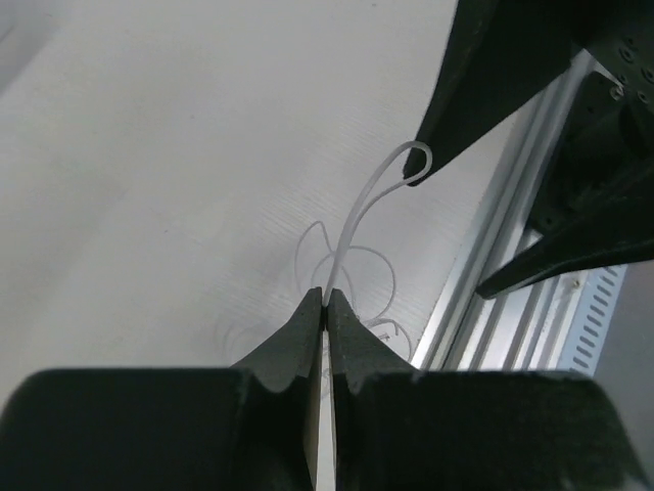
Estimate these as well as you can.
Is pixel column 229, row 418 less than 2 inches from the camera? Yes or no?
Yes.

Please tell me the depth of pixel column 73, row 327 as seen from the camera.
Pixel column 73, row 327 sits about 11.2 inches away.

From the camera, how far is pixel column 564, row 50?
5.0 inches, roughly.

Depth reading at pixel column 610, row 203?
Close to 4.1 inches.

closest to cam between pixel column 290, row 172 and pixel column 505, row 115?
It looks like pixel column 505, row 115 is nearer.

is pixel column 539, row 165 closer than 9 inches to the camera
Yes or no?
No.

